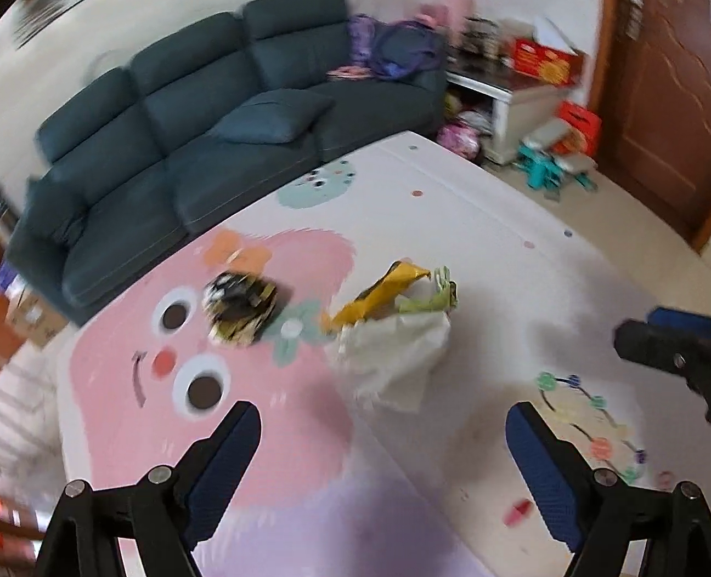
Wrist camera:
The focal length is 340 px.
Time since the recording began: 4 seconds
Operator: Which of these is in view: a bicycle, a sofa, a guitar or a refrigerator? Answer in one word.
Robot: Sofa
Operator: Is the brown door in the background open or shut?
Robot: It looks shut
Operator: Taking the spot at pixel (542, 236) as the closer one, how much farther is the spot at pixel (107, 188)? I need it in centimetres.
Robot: Roughly 93.1 cm.
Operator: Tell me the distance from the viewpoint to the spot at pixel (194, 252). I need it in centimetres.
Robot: Roughly 40.6 cm.
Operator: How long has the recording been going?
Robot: The recording has been going for 4 seconds.
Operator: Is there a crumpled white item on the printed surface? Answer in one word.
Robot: Yes
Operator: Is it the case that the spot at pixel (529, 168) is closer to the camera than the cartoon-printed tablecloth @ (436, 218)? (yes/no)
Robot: No.
